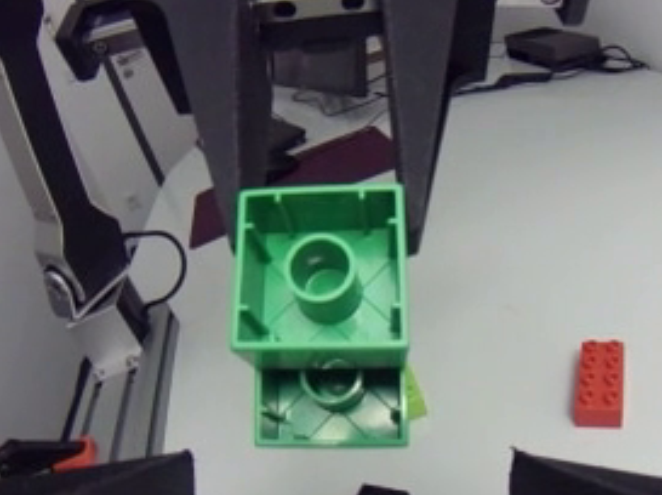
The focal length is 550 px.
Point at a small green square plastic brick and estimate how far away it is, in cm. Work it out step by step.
Pixel: (323, 408)
Edge pixels: (258, 408), (406, 408)
Size in pixels = 406 - 258 = 148 px
Actual size ~ 2.8 cm
Distance from the camera = focal length * actual size / size in pixels = 550 * 2.8 / 148 = 10.4 cm
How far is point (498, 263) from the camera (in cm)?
51.0
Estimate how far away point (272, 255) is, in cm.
10.7
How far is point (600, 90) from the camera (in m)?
0.825
